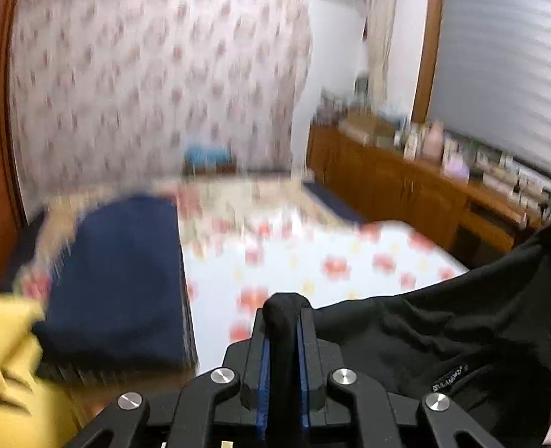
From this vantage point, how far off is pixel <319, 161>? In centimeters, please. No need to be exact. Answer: 241 cm
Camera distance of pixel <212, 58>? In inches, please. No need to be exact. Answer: 73 in
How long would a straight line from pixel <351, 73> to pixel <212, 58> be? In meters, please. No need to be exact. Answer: 1.20 m
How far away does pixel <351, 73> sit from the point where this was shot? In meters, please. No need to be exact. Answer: 2.33 m
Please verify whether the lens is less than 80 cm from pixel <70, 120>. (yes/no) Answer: no
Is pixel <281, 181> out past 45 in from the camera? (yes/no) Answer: yes
